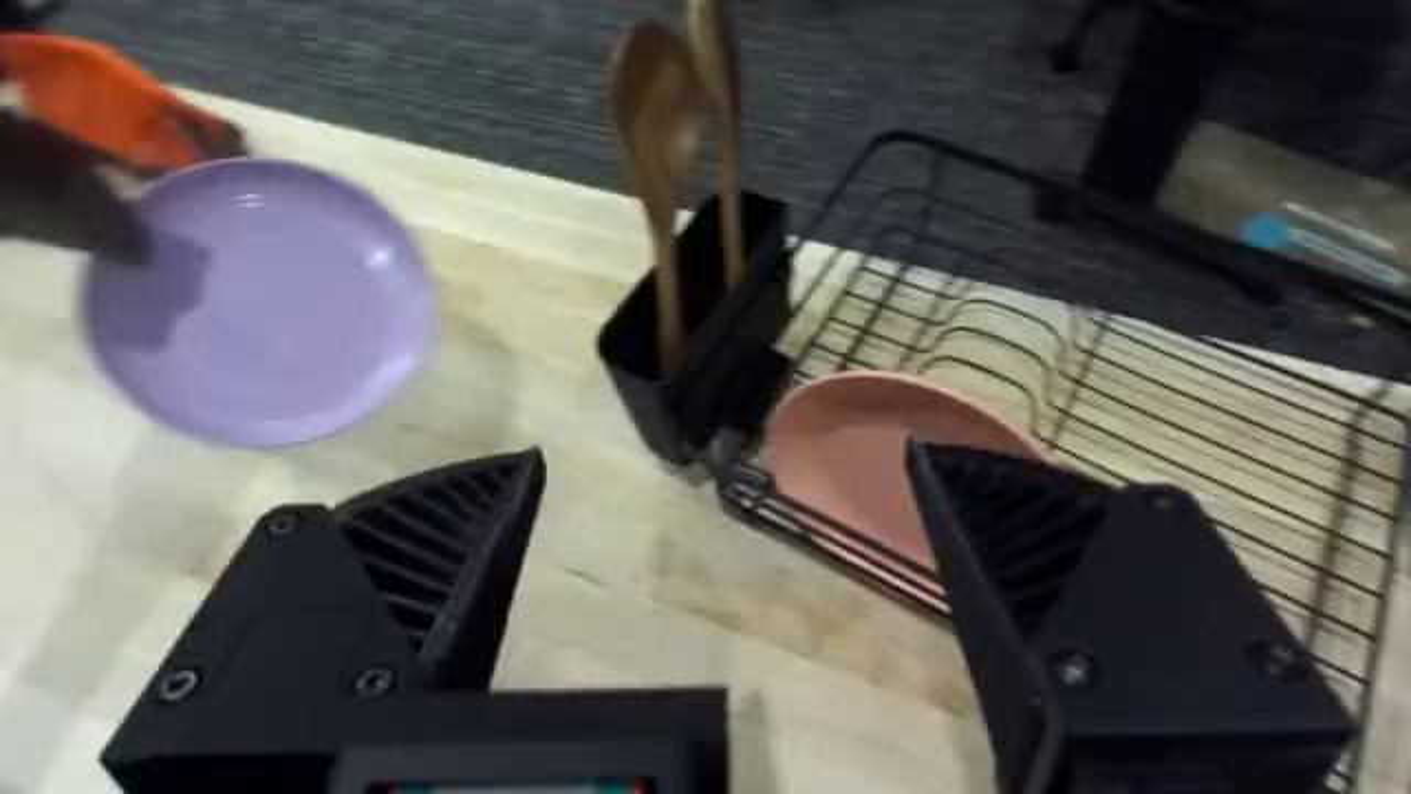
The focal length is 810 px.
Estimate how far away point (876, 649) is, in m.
0.476
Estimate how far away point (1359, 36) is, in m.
2.112
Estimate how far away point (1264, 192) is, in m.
1.659
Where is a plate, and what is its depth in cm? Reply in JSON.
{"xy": [265, 298], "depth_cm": 46.2}
